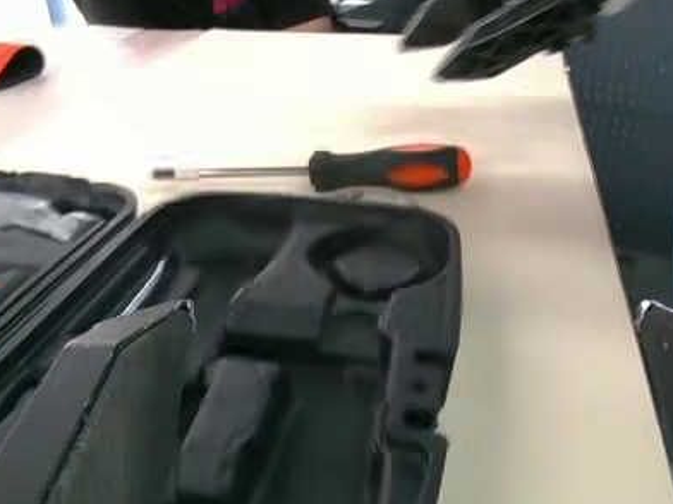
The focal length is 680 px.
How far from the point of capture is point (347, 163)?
389mm

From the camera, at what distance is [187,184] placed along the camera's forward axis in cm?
41.6

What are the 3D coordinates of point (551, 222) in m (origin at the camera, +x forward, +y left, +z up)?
(0.346, -0.110, 0.015)

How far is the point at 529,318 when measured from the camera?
27.5 centimetres

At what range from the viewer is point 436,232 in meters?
0.285

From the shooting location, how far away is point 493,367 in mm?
248

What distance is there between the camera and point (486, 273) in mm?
307

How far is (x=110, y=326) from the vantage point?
8.6 centimetres

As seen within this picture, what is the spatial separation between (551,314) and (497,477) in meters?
0.095

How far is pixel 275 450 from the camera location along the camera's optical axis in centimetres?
20.2

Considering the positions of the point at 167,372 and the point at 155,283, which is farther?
the point at 155,283

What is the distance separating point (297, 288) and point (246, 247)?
58 millimetres

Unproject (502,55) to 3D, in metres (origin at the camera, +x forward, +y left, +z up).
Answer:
(0.371, -0.090, 0.106)

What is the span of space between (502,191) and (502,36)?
0.081m

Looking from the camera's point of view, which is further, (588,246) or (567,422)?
(588,246)

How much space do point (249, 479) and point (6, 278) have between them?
0.443ft

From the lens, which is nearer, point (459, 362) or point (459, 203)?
point (459, 362)

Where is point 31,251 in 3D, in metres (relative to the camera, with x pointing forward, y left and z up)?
(0.288, 0.126, 0.000)

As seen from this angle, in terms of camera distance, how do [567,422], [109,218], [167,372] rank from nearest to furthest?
[167,372], [567,422], [109,218]

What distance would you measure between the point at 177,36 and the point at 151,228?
58.6 cm

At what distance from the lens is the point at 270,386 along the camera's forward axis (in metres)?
0.210

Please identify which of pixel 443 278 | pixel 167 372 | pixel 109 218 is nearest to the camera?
pixel 167 372

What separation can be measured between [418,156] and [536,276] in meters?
0.111
